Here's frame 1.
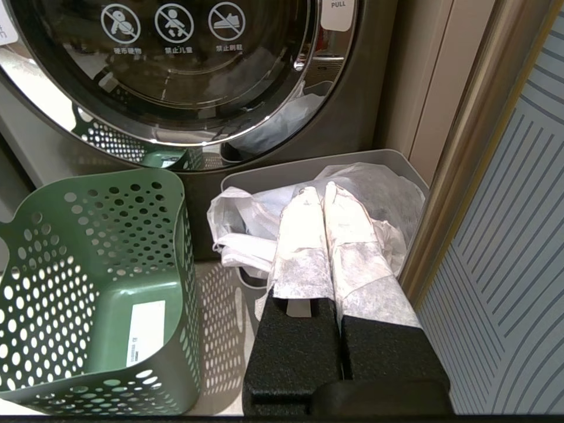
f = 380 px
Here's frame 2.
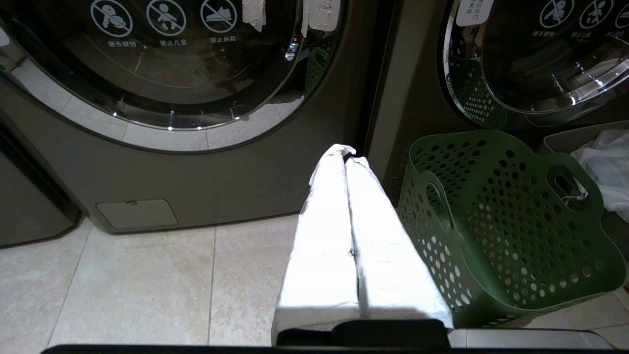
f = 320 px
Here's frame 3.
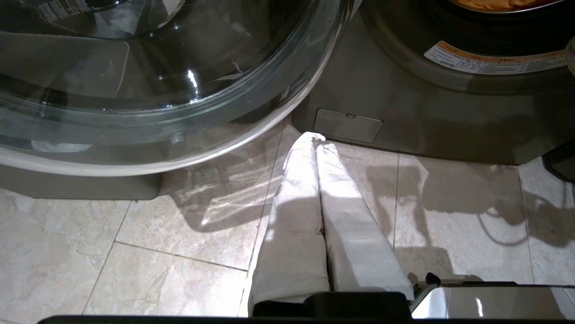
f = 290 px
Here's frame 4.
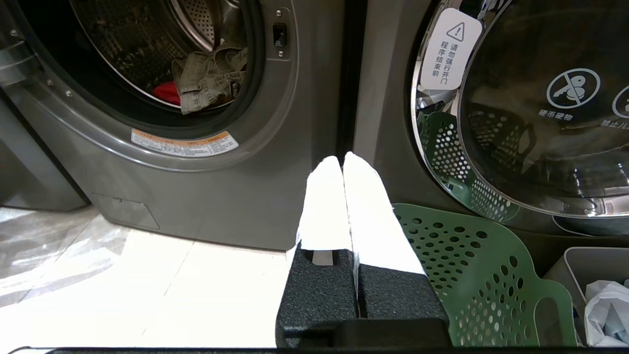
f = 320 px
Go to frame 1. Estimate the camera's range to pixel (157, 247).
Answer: ~82.4 centimeters
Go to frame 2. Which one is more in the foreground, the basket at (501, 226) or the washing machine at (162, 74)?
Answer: the washing machine
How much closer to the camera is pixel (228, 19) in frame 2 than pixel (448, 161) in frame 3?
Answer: 32.0 centimeters
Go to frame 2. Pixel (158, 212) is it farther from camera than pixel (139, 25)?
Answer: yes
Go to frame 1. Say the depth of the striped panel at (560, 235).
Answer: ~26.2 centimeters
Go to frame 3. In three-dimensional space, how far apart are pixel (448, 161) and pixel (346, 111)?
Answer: ~35.2 centimeters
